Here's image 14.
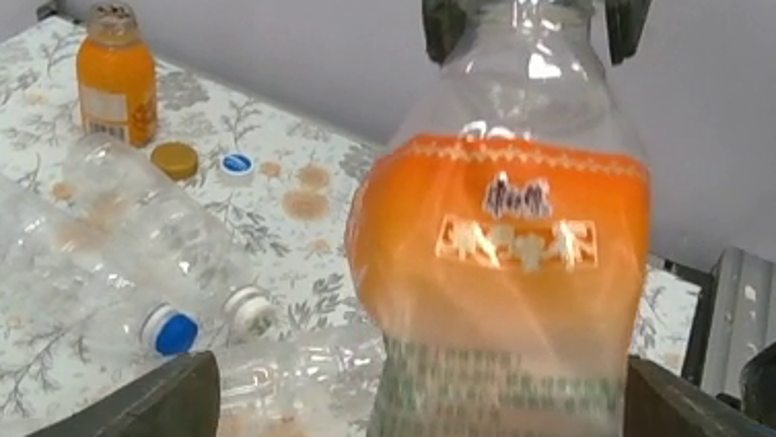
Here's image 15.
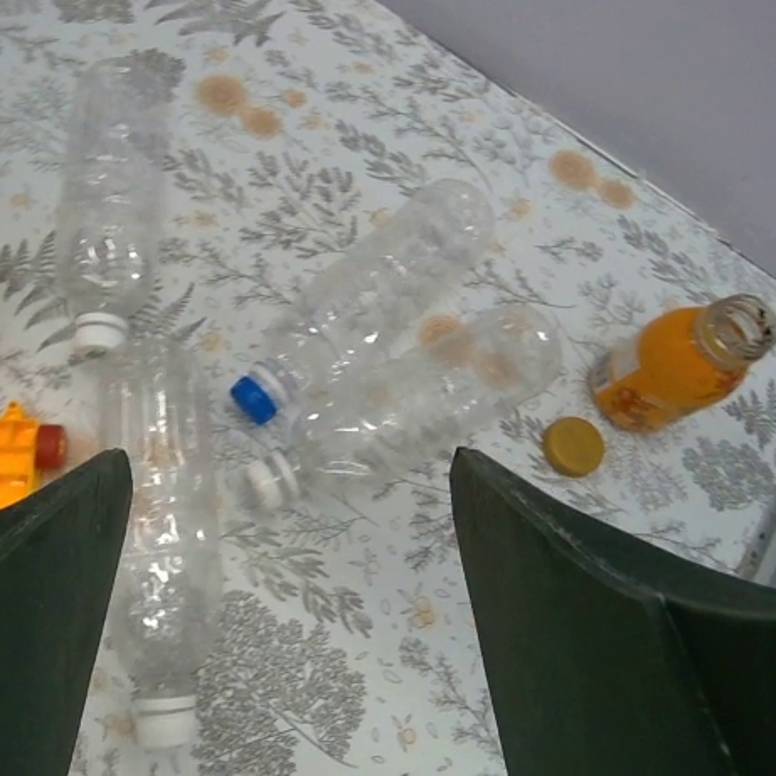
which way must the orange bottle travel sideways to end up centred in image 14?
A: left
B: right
B: right
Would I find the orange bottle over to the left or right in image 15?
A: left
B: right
B: right
